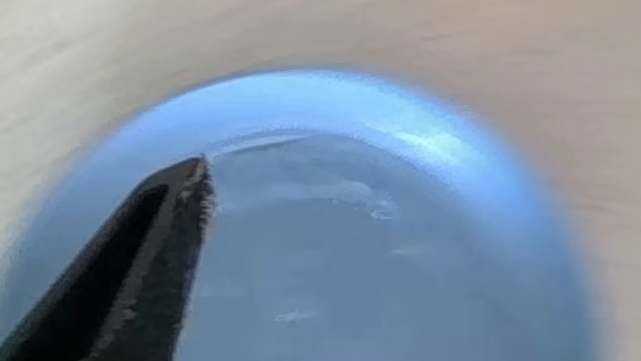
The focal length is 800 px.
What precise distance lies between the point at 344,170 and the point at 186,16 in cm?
7.8

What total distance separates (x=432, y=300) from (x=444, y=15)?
0.11 meters

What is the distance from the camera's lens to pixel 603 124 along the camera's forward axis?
1.032ft

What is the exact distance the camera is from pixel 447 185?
29.5 centimetres

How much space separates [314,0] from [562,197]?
121 millimetres

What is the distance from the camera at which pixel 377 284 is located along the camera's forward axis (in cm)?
28.7

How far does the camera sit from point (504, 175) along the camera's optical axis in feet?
0.96

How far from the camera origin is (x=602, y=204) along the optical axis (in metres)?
0.31

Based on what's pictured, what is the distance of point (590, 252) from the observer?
0.31 metres

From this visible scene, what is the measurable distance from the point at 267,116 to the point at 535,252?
110mm

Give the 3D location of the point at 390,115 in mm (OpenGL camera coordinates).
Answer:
(26, 23, -292)

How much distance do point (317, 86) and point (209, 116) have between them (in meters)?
0.04

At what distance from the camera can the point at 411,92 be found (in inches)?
11.94

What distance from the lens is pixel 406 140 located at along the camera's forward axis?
29.3 centimetres

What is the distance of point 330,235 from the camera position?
286 mm

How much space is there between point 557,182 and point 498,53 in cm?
5.5

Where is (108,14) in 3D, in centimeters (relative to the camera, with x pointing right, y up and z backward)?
(-7.2, 5.7, -28.8)

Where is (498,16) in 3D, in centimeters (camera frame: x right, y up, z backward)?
(7.0, 6.4, -31.3)
